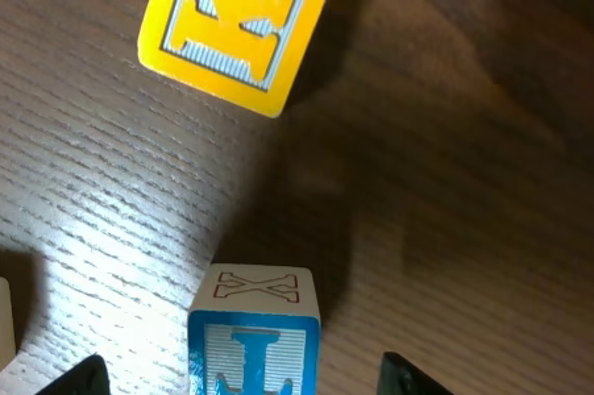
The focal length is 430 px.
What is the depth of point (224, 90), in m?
0.082
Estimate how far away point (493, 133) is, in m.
0.108
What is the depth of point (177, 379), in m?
0.136
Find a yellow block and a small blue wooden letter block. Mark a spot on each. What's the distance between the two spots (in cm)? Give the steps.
Yellow block: pixel (227, 45), depth ≈ 8.0 cm
Small blue wooden letter block: pixel (253, 321), depth ≈ 9.5 cm
Difference across the image ≈ 5.5 cm
Depth difference = 9.5 - 8.0 = 1.5 cm
Straight-line distance = √(difference across the image² + depth difference²) = √(5.5² + 1.5²) = 5.7 cm
